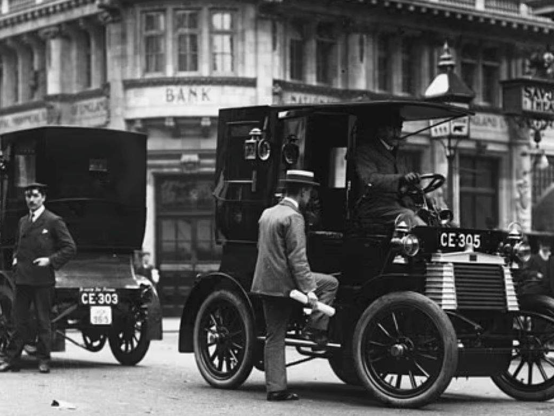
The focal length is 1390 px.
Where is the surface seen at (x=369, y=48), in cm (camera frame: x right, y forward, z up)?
(260, 3926, 451)

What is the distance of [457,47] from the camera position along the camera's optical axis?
132ft

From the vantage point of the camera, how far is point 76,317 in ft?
52.9

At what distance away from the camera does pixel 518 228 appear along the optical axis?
41.7ft

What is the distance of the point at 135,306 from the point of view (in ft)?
54.5

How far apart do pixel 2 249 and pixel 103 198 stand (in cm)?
138

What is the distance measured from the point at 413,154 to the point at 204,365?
27636 millimetres

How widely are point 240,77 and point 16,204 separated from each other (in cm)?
2075

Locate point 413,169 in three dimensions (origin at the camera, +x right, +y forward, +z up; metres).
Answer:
(3.94, 40.31, 1.12)

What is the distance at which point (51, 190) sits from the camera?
16618 millimetres

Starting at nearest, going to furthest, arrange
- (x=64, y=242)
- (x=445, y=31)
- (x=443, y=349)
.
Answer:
(x=443, y=349), (x=64, y=242), (x=445, y=31)

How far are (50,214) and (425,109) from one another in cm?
482

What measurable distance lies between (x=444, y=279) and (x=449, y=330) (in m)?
0.60

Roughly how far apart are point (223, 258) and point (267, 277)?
4.46 feet

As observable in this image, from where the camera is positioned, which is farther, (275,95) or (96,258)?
(275,95)

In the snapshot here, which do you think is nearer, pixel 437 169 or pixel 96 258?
pixel 96 258

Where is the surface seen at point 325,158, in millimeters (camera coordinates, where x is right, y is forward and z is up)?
(444, 12805, 460)

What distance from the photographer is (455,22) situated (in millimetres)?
36790

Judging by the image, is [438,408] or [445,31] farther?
[445,31]

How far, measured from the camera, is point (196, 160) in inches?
1476

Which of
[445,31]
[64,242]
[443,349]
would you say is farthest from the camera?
[445,31]

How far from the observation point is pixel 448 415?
11196 millimetres

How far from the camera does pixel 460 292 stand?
467 inches
